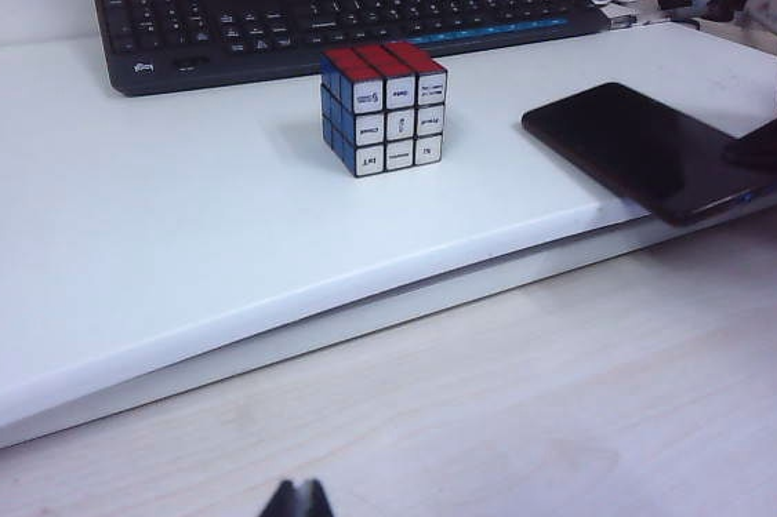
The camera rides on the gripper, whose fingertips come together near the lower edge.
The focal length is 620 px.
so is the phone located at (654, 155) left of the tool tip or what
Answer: Nope.
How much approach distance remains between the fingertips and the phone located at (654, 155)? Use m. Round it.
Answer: 0.27m.
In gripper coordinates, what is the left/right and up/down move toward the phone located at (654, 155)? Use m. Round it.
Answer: Right by 0.17m, down by 0.05m.
